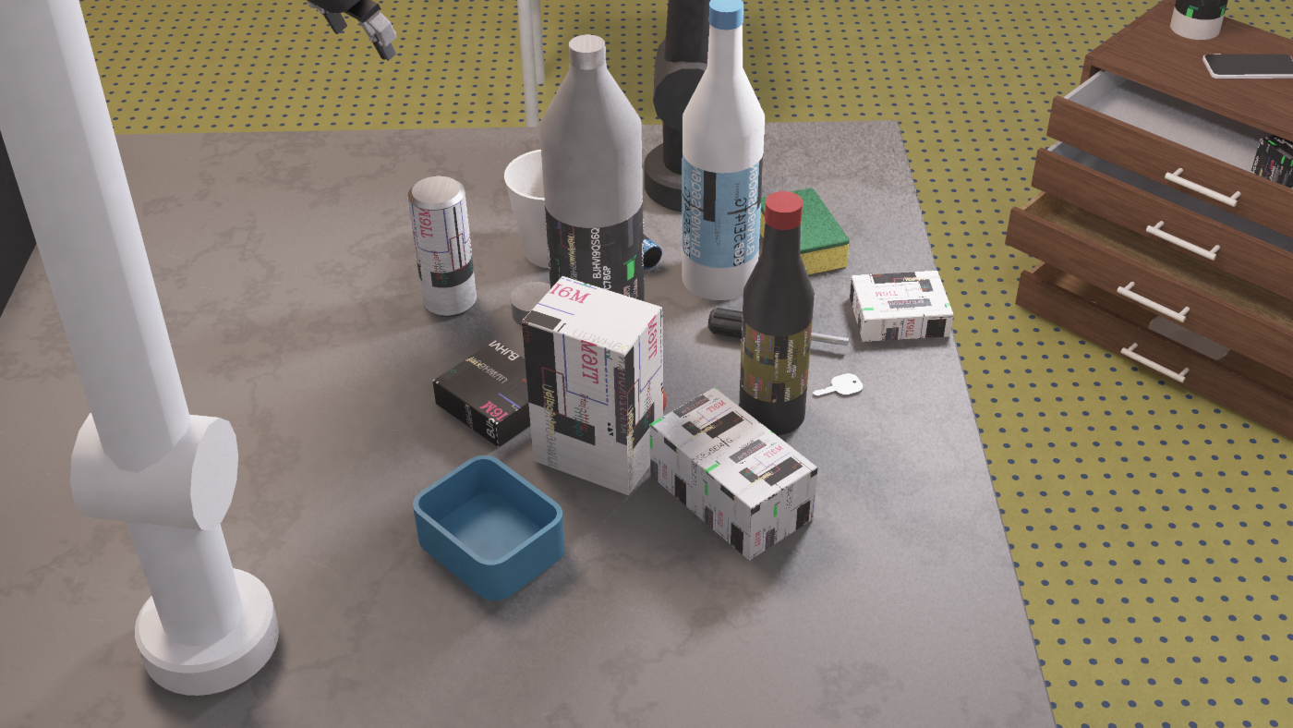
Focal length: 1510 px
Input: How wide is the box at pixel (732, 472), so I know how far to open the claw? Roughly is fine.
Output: Around 0.1 m, I'd say.
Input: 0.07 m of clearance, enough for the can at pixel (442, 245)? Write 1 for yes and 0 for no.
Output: 1
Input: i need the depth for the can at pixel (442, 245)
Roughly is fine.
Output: It's 1.4 m away.
